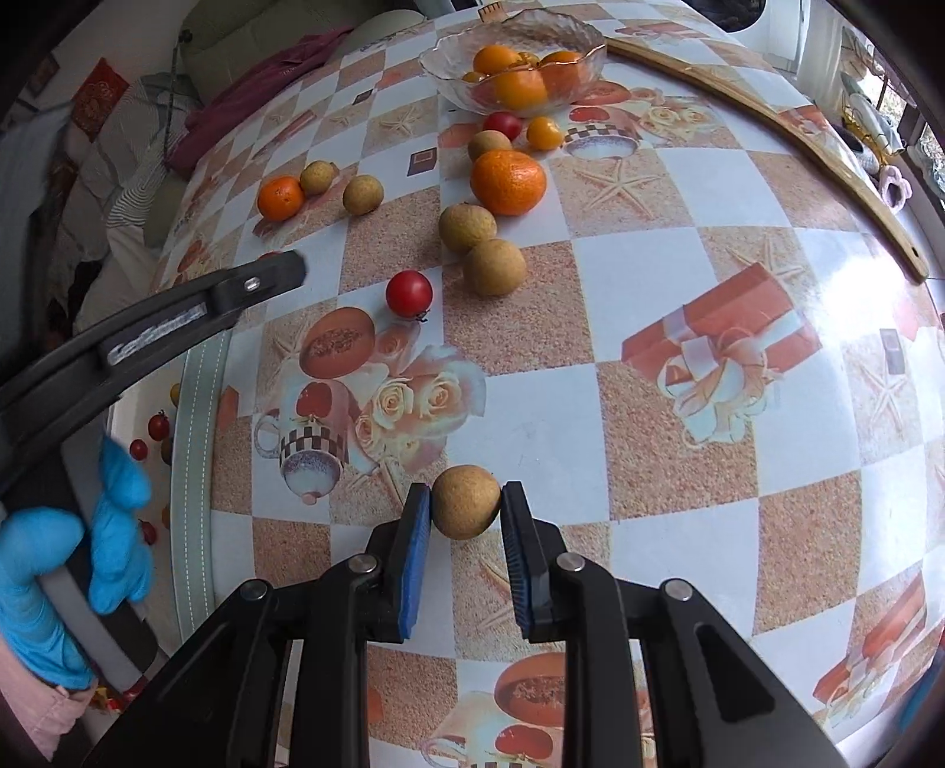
The real-world width of the dark red tomato at pixel <408, 289> is close to 22 millimetres.
The small brown fruit at pixel <362, 195> lies at a distance from the large orange fruit at pixel <507, 179> of about 92 millimetres.
The nearer to the camera, of the small brown fruit at pixel <362, 195> and the dark red tomato at pixel <408, 289>, is the dark red tomato.
